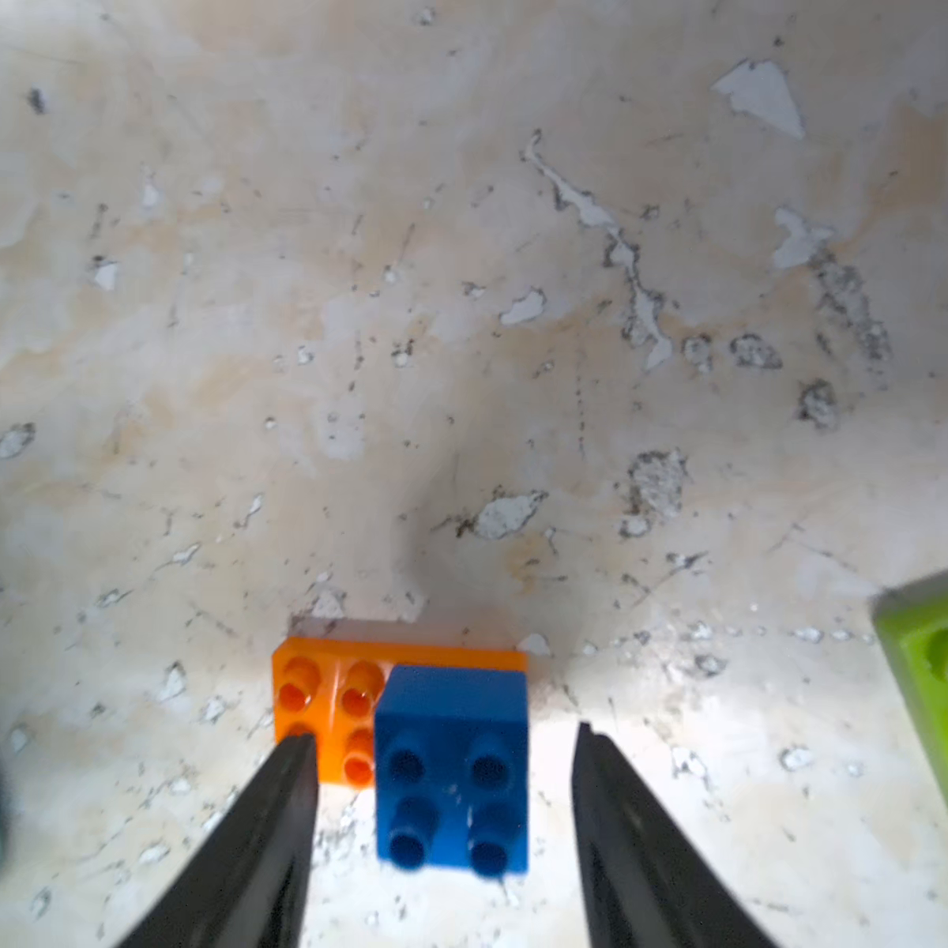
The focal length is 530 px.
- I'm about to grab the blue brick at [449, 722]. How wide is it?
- My estimate is 1.1in.
